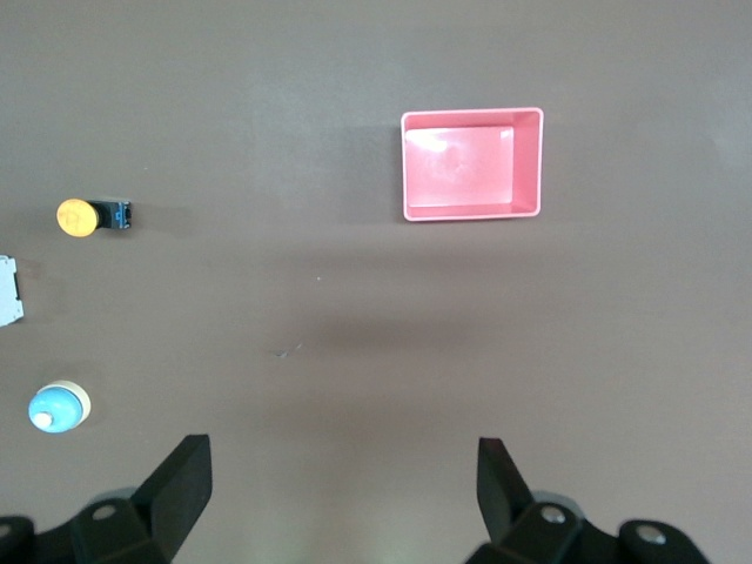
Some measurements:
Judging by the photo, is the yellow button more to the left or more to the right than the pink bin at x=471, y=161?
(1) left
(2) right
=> (1) left
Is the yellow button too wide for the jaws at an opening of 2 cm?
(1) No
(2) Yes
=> (2) Yes
